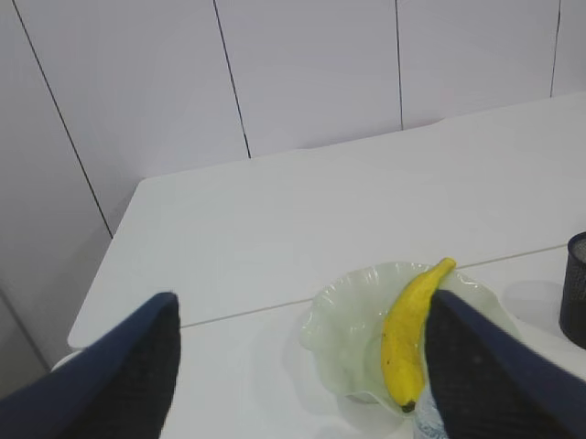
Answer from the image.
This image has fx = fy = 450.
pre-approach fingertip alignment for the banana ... 0.12 metres right / 0.23 metres down
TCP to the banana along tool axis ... 0.29 metres
